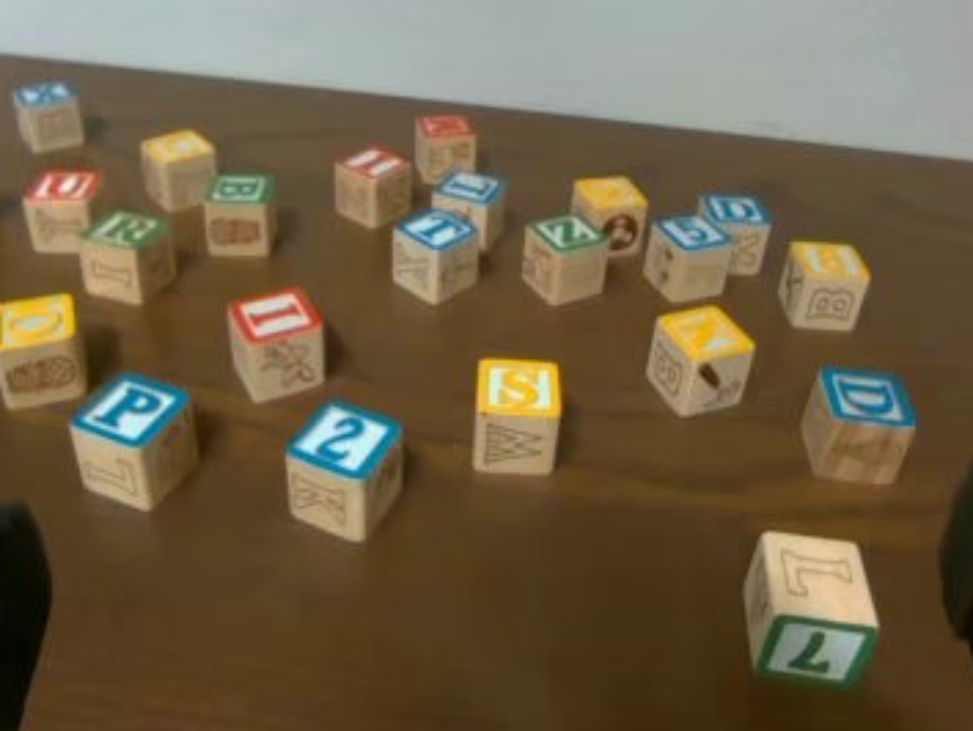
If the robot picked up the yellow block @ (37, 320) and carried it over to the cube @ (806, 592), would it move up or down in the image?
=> down
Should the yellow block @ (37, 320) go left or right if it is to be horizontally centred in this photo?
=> right
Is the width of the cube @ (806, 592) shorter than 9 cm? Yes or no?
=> Yes.
